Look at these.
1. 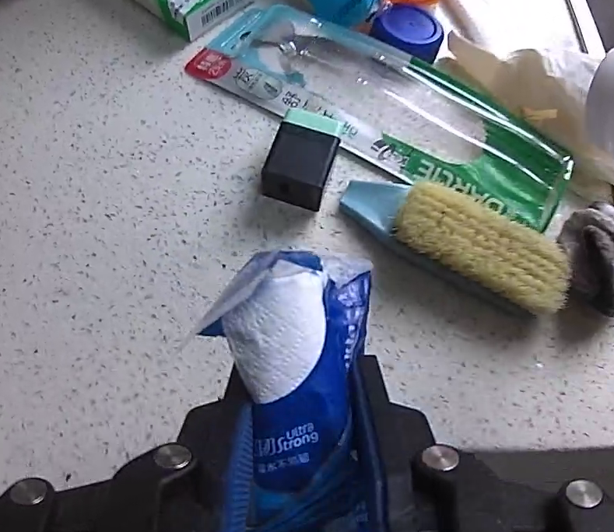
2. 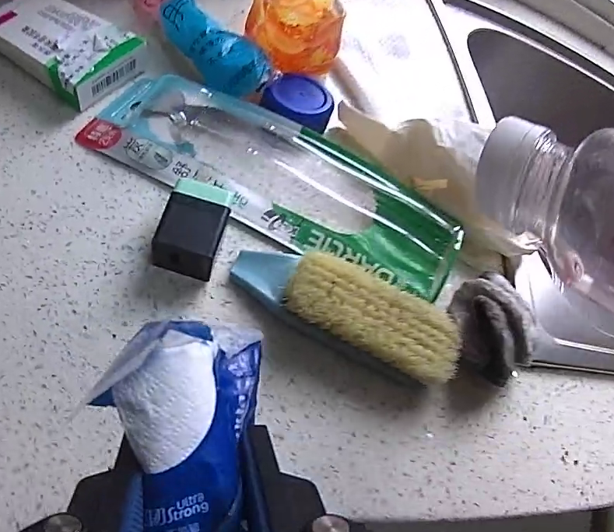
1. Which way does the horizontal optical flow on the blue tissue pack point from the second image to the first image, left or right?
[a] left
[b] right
b
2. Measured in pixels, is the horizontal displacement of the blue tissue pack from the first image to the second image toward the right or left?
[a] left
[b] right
a
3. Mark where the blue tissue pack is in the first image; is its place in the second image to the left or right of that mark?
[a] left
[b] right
a
